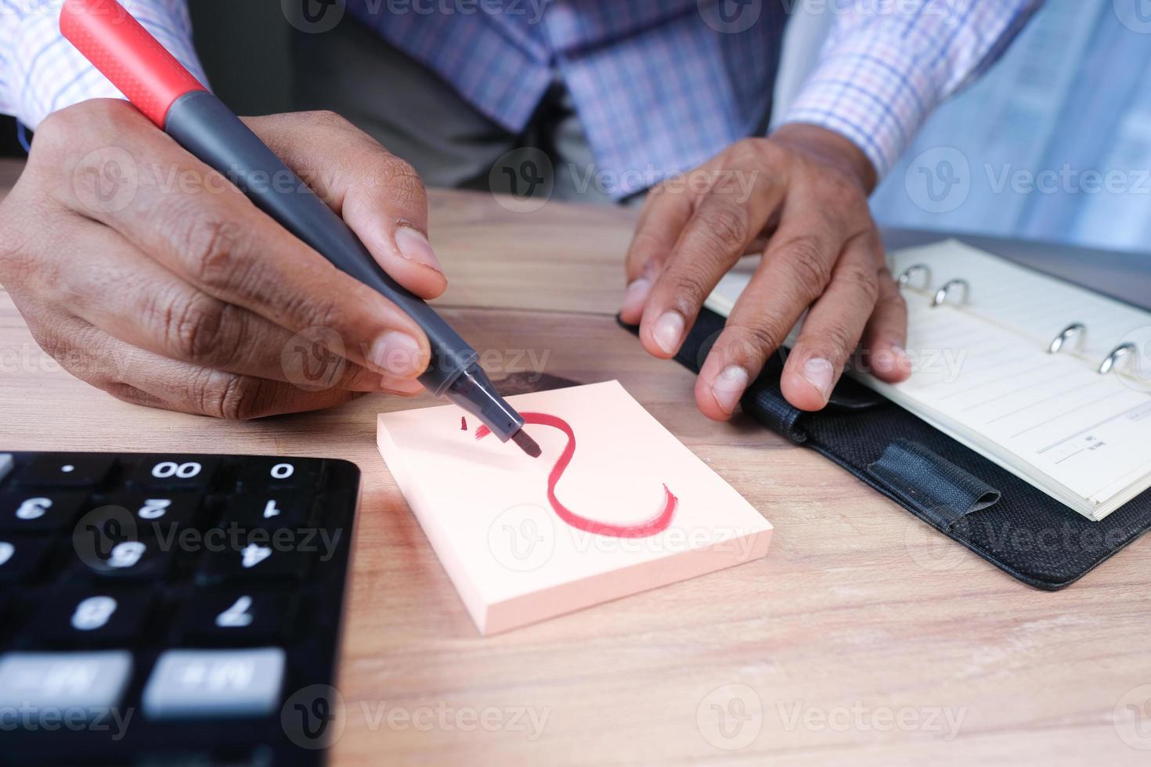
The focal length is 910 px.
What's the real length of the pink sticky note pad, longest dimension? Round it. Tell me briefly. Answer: Approximately 8cm.
